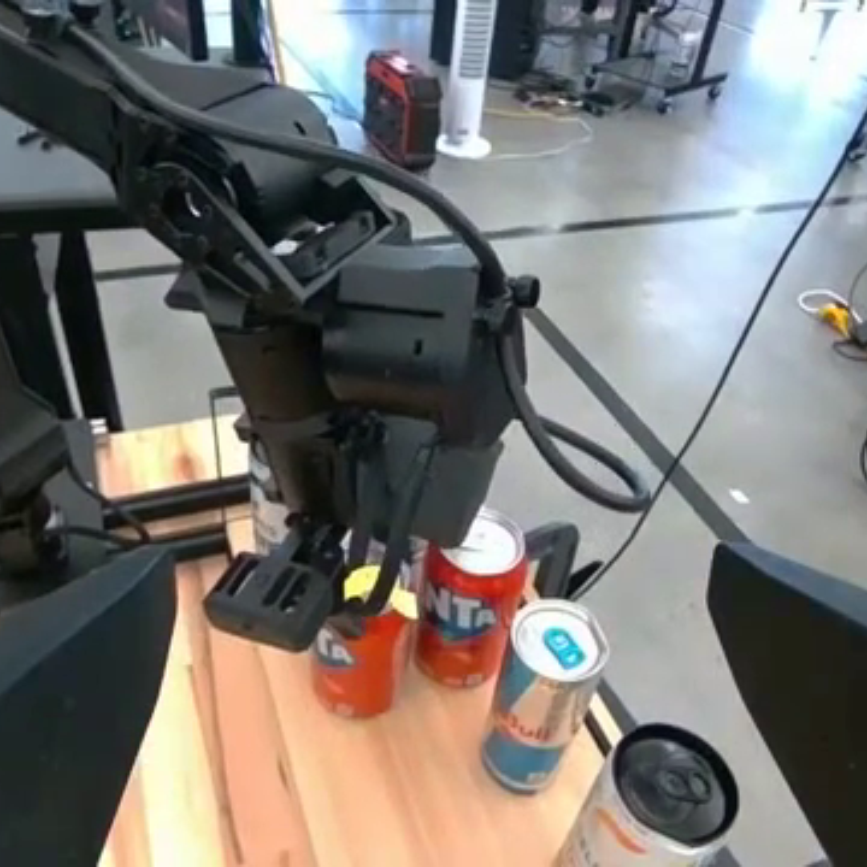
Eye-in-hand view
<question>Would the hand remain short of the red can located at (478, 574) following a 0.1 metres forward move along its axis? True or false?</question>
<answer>true</answer>
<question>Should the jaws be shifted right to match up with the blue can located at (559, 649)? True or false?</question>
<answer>true</answer>
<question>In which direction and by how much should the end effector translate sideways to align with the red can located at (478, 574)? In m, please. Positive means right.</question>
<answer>+0.048</answer>
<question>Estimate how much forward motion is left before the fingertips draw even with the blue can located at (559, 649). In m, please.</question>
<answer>0.254</answer>
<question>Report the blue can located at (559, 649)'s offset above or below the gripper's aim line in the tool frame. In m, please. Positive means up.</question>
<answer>-0.197</answer>
